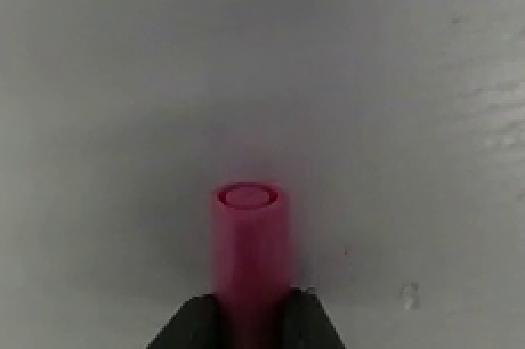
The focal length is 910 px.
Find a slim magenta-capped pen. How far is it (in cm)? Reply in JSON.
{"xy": [252, 213], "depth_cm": 13.6}
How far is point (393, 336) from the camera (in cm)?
15.5
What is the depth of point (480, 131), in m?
0.14
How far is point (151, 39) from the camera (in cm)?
13.4
